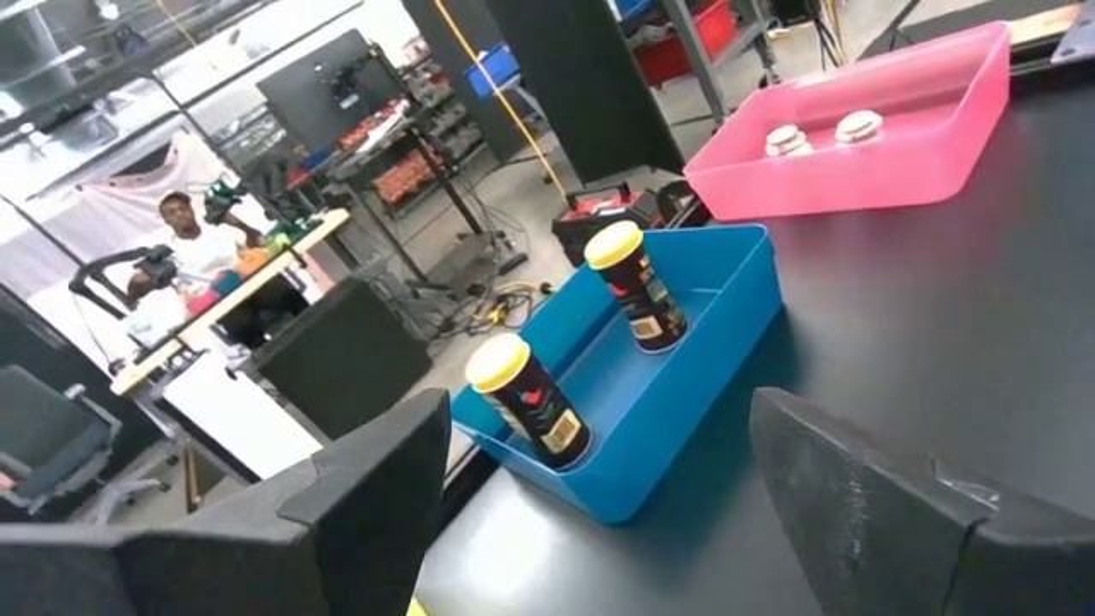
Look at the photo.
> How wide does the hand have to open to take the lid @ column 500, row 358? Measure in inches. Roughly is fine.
That'd be about 2 in.
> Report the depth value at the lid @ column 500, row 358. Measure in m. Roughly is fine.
It's about 0.40 m away.
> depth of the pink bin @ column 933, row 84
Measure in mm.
538 mm or so.
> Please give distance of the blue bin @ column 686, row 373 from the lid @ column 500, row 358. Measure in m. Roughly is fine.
Somewhere around 0.13 m.
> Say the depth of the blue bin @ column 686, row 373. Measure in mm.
The depth is 380 mm.
